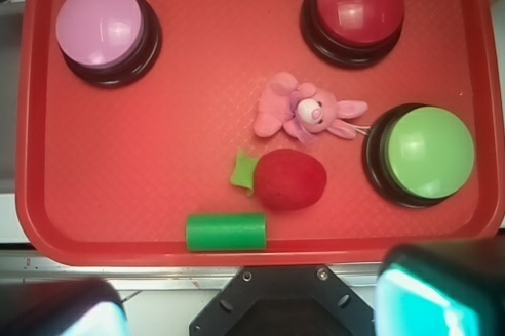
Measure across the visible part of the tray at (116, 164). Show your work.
Physical size: about 39.8 cm
Opposite edges: (20, 96), (499, 96)
Size in pixels = 499 - 20 = 479 px
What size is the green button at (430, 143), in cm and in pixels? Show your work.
Physical size: about 7.0 cm
Opposite edges: (430, 107), (430, 198)
Size in pixels = 198 - 107 = 91 px
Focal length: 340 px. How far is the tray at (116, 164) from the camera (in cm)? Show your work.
Distance = focal length * physical size / size in pixels = 340 * 39.8 / 479 = 28.3 cm
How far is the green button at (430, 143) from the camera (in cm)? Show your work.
Distance = focal length * physical size / size in pixels = 340 * 7.0 / 91 = 26.2 cm
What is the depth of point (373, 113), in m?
0.288
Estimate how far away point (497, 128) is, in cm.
26.8
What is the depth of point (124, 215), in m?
0.279
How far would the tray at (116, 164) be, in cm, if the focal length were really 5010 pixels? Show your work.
Distance = focal length * physical size / size in pixels = 5010 * 39.8 / 479 = 416.3 cm
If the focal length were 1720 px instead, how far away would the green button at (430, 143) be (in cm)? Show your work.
Distance = focal length * physical size / size in pixels = 1720 * 7.0 / 91 = 132.3 cm
